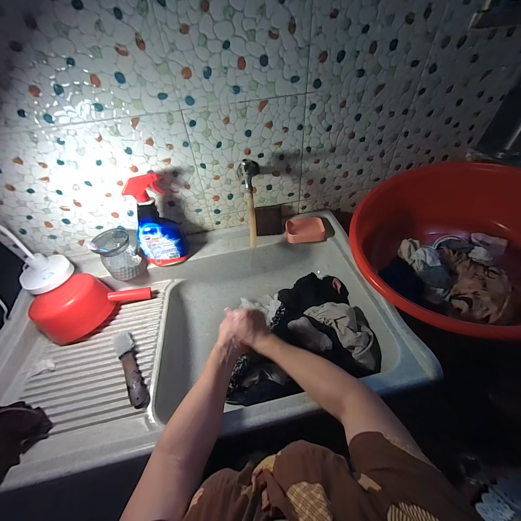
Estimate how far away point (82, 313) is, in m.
0.596
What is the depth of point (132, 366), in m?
0.532
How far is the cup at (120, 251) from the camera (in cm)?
68.4
